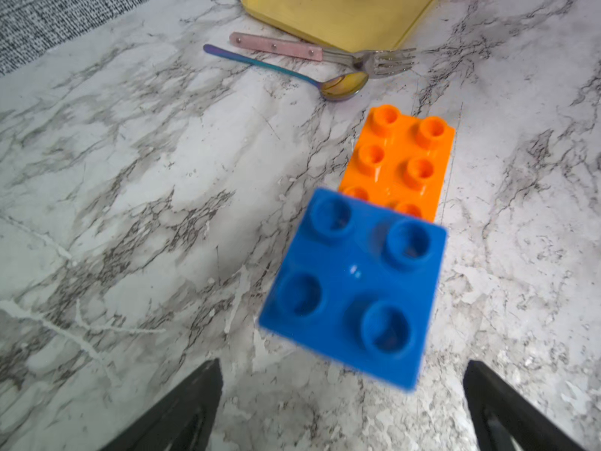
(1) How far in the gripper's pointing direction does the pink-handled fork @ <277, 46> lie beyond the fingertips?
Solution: around 26 centimeters
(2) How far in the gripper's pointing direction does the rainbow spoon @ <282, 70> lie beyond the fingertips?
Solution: around 24 centimeters
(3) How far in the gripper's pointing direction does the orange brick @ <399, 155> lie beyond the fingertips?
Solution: around 2 centimeters
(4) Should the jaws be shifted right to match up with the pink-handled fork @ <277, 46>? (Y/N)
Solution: N
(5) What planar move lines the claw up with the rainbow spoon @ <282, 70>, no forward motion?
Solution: 6 centimeters left / 11 centimeters up
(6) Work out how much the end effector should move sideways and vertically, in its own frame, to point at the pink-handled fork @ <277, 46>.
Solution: 6 centimeters left / 13 centimeters up
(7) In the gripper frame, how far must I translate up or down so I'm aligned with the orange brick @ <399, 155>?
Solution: 7 centimeters up
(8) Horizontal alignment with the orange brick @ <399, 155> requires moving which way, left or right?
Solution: right
